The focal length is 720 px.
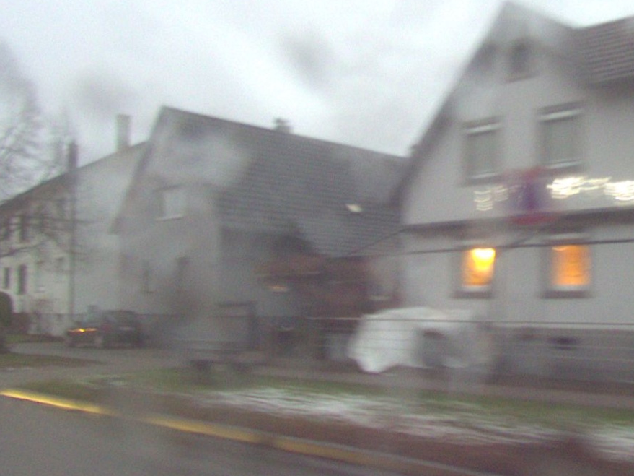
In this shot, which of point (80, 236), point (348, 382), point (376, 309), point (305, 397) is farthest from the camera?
point (80, 236)

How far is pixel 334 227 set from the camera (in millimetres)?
28625

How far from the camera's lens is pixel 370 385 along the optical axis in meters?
13.1

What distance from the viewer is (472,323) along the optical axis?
15.9 meters

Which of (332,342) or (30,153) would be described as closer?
(332,342)

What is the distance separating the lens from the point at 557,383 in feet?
40.7

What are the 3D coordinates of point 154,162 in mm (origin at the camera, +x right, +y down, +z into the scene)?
(-6179, -2827, 30239)

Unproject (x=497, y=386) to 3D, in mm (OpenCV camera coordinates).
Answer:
(3334, 2683, 12896)

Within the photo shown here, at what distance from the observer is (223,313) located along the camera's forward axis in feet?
85.1

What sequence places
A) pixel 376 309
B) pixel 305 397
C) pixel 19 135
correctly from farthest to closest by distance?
pixel 19 135
pixel 376 309
pixel 305 397

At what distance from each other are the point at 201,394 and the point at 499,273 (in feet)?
29.0

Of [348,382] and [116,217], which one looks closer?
[348,382]

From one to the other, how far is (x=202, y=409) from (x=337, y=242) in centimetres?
1752

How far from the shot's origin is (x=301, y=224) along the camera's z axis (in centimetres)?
2767

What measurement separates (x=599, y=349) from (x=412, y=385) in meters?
5.07

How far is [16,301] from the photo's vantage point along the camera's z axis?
4331 centimetres

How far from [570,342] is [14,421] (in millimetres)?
11210

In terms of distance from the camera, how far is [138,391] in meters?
12.3

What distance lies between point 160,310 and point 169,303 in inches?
27.0

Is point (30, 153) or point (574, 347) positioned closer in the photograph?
point (574, 347)

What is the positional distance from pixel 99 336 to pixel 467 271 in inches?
590

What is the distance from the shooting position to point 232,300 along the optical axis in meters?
26.6

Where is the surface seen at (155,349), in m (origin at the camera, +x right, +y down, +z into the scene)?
(-5.88, 4.09, 28.07)
